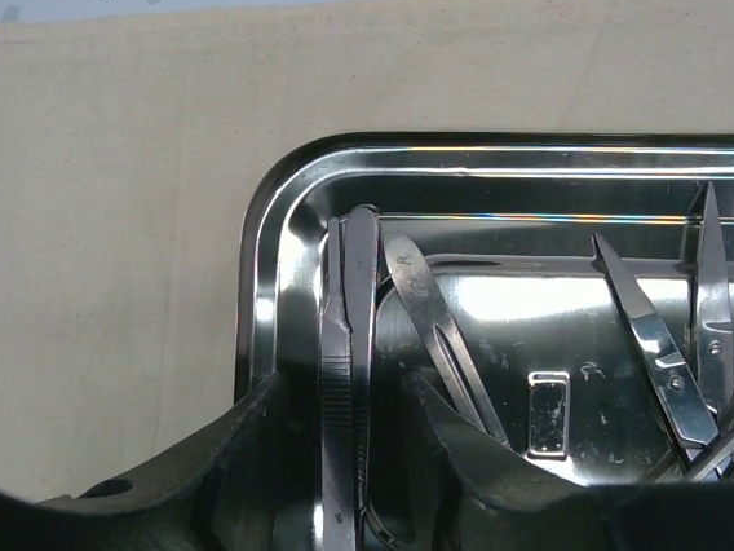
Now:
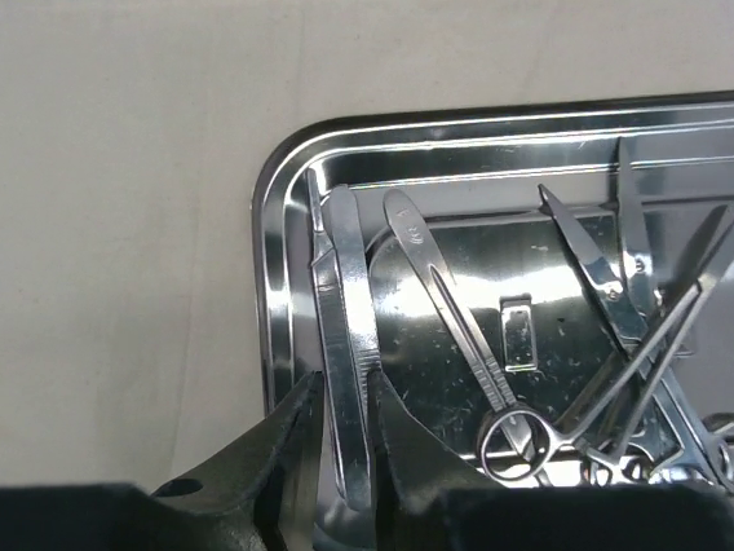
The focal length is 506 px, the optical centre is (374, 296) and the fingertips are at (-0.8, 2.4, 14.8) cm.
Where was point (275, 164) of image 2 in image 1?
[274, 182]
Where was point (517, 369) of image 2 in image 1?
[541, 457]
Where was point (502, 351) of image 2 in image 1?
[525, 433]
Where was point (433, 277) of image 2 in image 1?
[438, 339]
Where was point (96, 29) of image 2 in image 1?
[59, 73]
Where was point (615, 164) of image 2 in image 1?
[697, 217]
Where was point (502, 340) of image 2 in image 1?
[526, 420]
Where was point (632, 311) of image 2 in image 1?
[700, 406]
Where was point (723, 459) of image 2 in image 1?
out of view
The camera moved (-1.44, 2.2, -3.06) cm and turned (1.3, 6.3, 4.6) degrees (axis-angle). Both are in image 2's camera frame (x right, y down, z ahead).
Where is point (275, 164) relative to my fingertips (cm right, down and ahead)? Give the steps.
Match in image 1: (274, 182)
Lens distortion: small
With the camera's turn undone = (274, 182) rotated by (-1.3, -6.3, -4.6) degrees = (207, 202)
Shift in x = 207 − 275 = -68 px
Pixels from centre = 207 − 374 = -167 px
Depth = (focal length × move right − pixels from centre × move ahead) / shift = (506 × (-1.44) − (-167) × (-3.06)) / (-68) = (-728.64 − 511.02) / (-68) = -1239.66 / (-68) = 18.2 cm
Right of the camera = (x − centre x) × depth / focal length = (275 − 374) × 18.2 / 506 = -3.6 cm
Down from the camera = (y − centre y) × depth / focal length = (164 − 296) × 18.2 / 506 = -4.7 cm
From the fingertips = (right, down, depth) − fingertips = (-3.6, -4.7, 18.2) − (-0.8, 2.4, 14.8) = (-2.8, -7.1, 3.4) cm
Would the fingertips close on that exact spot? no
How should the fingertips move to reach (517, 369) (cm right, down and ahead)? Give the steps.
Match in image 1: (541, 457)
Lens distortion: small
With the camera's turn undone = (541, 457) rotated by (-1.3, -6.3, -4.6) degrees = (495, 453)
Shift in y = 453 − 369 = 84 px
Pixels from centre = 453 − 296 = 157 px
Depth = (focal length × move down − pixels from centre × move ahead) / shift = (506 × 2.2 − 157 × (-3.06)) / 84 = (1113.2 − (-480.42)) / 84 = 1593.62 / 84 = 19.0 cm
Right of the camera = (x − centre x) × depth / focal length = (517 − 374) × 19.0 / 506 = 5.4 cm
Down from the camera = (y − centre y) × depth / focal length = (369 − 296) × 19.0 / 506 = 2.7 cm
From the fingertips = (right, down, depth) − fingertips = (5.4, 2.7, 19.0) − (-0.8, 2.4, 14.8) = (6.2, 0.3, 4.2) cm
Would the fingertips close on that exact spot? no
